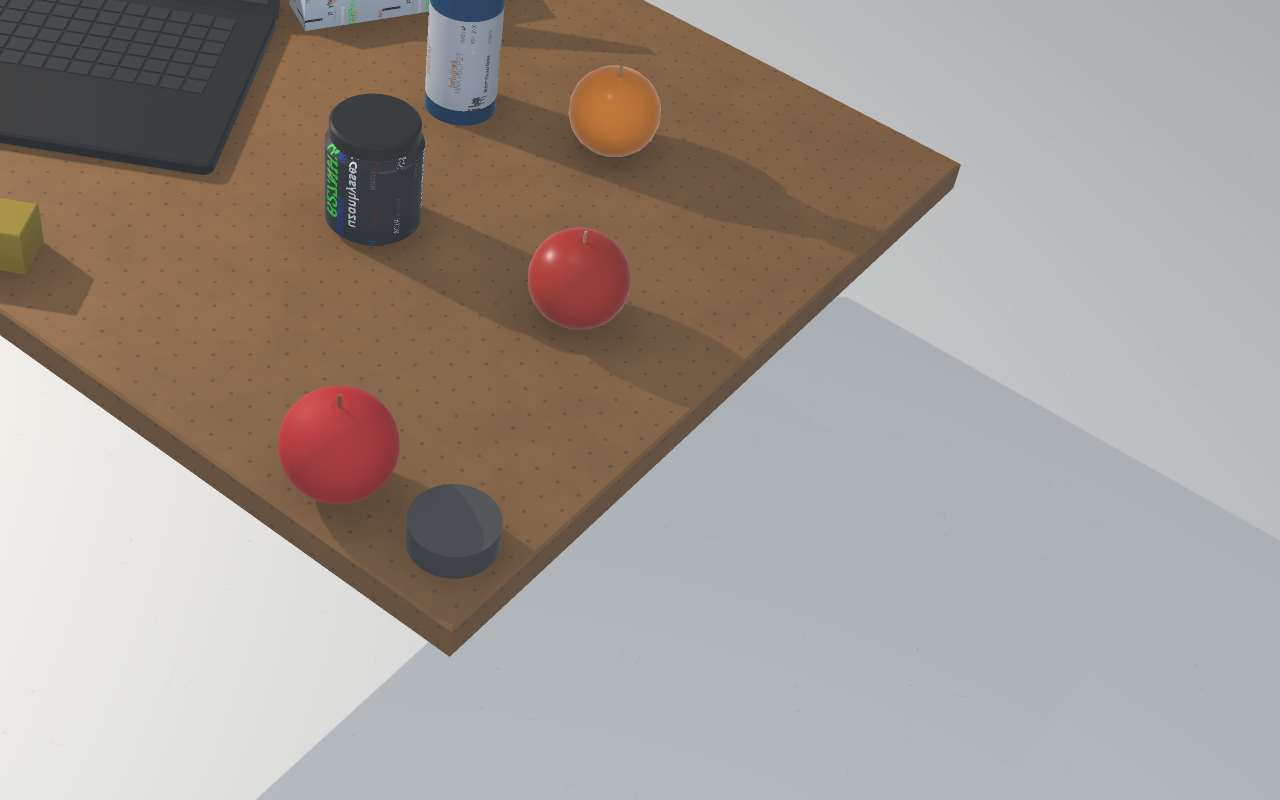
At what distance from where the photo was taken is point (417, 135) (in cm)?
128.6

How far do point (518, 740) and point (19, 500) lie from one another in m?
0.664

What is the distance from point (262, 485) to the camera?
1.153 m

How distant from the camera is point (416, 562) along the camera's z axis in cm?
112.2

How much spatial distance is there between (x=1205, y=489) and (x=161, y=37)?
1489mm

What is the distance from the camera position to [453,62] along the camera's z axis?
1.415 m

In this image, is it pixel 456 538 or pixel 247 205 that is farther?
pixel 247 205

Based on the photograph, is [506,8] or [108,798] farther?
[108,798]

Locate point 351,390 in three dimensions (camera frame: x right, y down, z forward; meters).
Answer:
(-0.189, -0.006, 1.130)

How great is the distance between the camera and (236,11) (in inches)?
59.55

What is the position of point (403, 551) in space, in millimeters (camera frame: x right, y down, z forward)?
(-155, 99, 1130)

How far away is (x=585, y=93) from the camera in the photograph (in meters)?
1.413

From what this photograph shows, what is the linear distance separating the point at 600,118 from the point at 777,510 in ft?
2.872

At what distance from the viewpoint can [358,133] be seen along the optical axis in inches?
50.22

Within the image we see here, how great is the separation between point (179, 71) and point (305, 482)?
493 mm

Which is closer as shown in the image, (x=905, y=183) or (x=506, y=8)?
(x=905, y=183)

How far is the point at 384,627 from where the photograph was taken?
1969mm

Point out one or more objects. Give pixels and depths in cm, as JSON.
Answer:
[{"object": "jar", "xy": [374, 169], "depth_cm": 127.8}]
